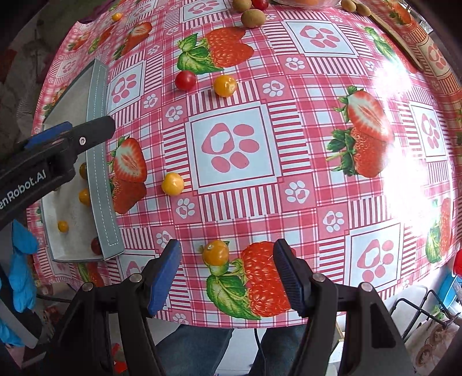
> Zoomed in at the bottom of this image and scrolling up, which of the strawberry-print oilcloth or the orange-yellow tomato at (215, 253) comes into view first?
the orange-yellow tomato
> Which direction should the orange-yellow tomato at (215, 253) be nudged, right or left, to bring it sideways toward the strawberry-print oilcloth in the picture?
right
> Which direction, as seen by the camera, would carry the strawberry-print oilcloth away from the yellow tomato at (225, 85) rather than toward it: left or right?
right
